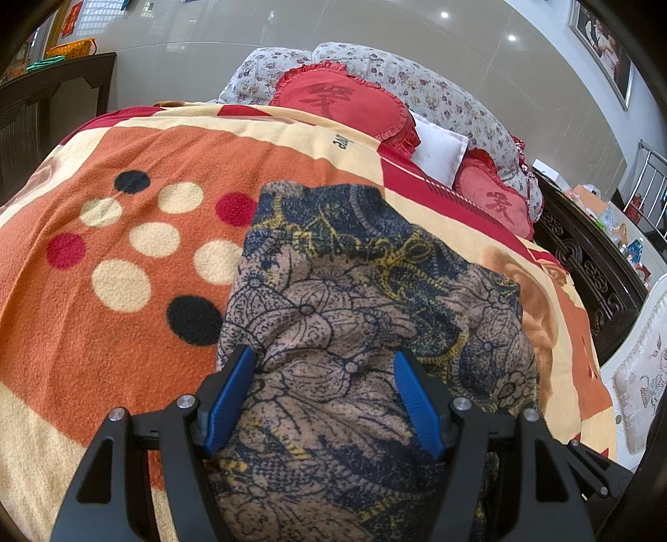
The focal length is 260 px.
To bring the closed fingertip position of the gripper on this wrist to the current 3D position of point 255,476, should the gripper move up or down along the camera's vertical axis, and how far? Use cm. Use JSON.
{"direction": "down", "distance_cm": 2.8}

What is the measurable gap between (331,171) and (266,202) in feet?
0.30

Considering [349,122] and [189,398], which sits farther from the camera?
[349,122]

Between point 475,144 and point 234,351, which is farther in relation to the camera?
point 475,144

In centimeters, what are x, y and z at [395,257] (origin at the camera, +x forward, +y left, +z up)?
(14.7, -4.4, 1.7)

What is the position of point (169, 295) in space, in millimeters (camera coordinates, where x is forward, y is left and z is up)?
(118, 81, -5)

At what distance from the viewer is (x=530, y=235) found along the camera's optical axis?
67.0 centimetres

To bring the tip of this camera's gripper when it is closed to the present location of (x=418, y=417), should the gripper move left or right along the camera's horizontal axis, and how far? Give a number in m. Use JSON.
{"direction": "right", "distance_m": 0.036}

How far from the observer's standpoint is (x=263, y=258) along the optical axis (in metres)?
0.13

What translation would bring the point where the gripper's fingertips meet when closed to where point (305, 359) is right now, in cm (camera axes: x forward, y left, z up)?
(-2.2, 0.7, 0.2)

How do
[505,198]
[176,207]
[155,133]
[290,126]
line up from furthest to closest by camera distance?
[505,198], [290,126], [155,133], [176,207]

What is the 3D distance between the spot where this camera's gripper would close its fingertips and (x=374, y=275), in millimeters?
52

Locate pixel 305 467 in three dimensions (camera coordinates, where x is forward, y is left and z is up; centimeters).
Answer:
(7.0, 0.6, -6.1)

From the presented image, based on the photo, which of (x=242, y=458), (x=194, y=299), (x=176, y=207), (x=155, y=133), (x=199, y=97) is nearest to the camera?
(x=242, y=458)

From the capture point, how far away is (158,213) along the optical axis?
140 mm

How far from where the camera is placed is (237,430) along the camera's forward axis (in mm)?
80

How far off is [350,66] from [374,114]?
0.955 ft

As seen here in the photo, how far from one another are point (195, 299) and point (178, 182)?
9.8cm

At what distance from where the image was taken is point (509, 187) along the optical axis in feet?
2.29

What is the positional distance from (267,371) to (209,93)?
1.26m

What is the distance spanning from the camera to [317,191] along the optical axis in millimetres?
146

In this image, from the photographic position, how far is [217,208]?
15.8cm

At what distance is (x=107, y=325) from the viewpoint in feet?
0.30

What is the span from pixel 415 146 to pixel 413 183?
0.38m

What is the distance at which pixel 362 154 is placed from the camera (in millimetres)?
267

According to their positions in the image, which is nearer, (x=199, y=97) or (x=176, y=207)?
(x=176, y=207)

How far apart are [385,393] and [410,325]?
43 mm
